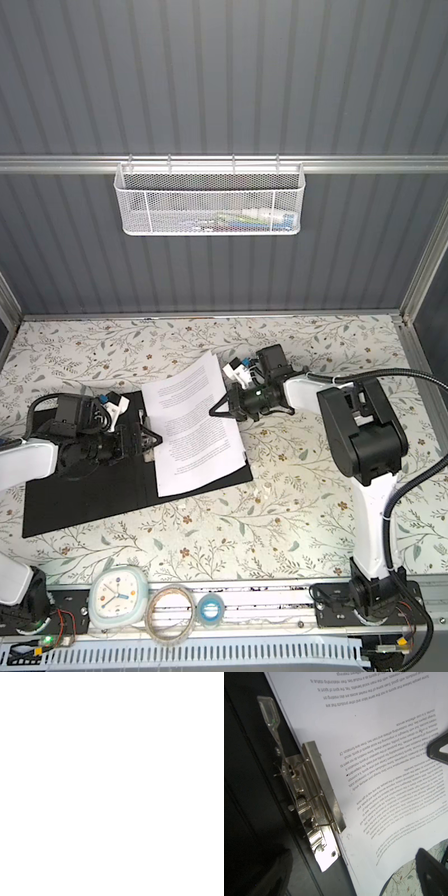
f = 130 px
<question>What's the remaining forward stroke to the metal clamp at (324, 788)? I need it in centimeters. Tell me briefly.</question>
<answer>About 2.3cm.</answer>
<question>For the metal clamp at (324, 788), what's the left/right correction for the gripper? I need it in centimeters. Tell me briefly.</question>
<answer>Roughly 2.1cm left.</answer>
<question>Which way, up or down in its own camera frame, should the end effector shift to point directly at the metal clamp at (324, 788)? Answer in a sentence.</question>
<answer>Move the hand up.</answer>
